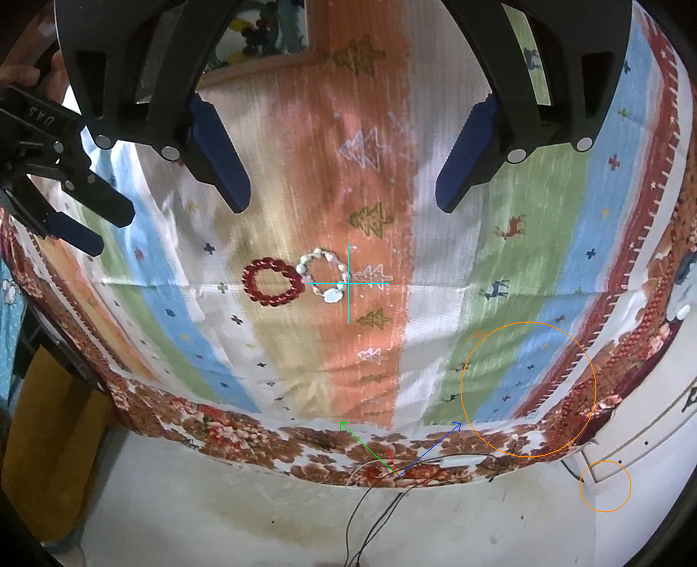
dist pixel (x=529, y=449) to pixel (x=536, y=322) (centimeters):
63.6
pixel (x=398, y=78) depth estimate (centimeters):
16.1
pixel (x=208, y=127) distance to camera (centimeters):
6.8
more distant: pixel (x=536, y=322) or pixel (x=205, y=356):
pixel (x=205, y=356)
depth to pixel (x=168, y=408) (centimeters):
71.9
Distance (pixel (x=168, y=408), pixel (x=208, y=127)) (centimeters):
100.4
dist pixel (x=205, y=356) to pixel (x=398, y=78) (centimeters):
51.4
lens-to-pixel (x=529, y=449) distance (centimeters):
56.2
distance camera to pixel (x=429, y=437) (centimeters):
55.8
